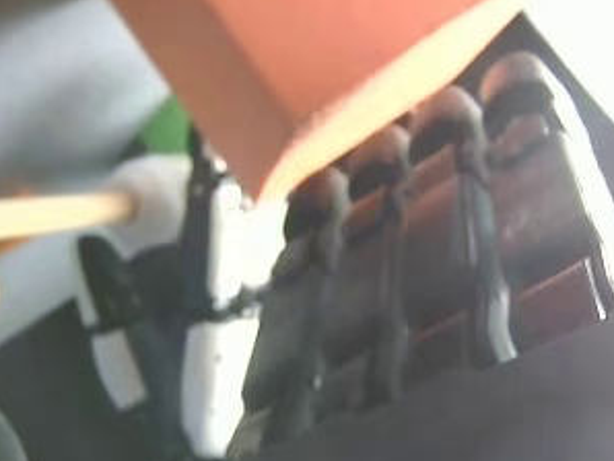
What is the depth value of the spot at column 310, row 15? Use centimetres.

Approximately 17.5 cm

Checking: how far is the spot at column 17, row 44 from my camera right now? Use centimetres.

Approximately 26.9 cm

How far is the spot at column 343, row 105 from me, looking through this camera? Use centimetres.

Approximately 17.4 cm

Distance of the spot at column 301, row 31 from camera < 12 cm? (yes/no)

No

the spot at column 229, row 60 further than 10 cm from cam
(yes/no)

Yes

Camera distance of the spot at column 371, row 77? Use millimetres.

Approximately 175 mm

